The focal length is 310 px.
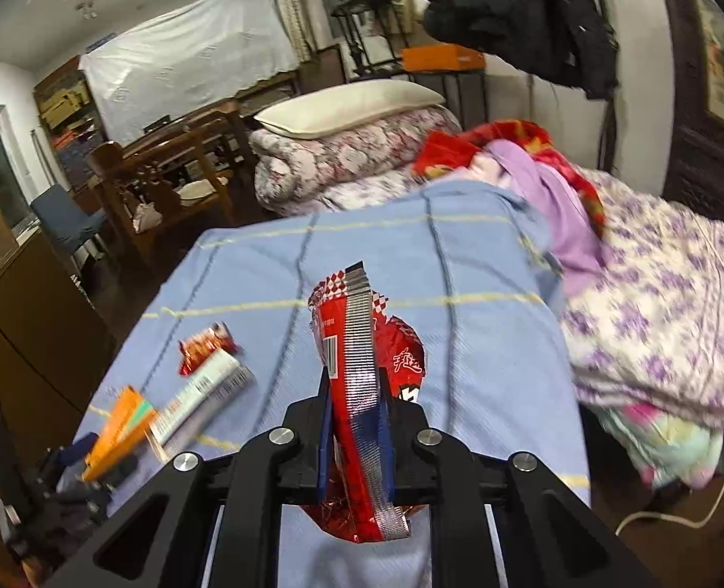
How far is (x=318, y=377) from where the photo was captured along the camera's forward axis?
23.9cm

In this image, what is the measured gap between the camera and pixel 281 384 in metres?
0.242

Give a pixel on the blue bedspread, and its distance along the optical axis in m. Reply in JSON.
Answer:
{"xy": [480, 318], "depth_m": 0.247}

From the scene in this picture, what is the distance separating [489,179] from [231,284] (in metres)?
0.473

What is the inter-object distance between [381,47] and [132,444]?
2152mm

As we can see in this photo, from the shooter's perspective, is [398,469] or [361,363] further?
[361,363]

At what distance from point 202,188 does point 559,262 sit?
1.196m

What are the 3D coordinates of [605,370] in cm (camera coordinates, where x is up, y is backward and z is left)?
(-10.7, -33.8, -35.1)

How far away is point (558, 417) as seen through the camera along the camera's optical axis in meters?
0.169

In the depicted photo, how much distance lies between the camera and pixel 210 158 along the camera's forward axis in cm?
256.6

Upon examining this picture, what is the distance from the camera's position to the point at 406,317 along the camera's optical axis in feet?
0.875

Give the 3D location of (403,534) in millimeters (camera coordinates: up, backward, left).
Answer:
(-74, -75, -13)

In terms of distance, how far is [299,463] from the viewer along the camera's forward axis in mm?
68

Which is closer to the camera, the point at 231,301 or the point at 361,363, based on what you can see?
the point at 361,363

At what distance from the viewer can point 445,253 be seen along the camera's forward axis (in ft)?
1.055

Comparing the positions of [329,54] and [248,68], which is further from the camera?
[248,68]

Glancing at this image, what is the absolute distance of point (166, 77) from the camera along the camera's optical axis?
6.323ft

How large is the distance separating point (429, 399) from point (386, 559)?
0.113 metres

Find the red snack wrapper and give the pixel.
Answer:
[367,358]
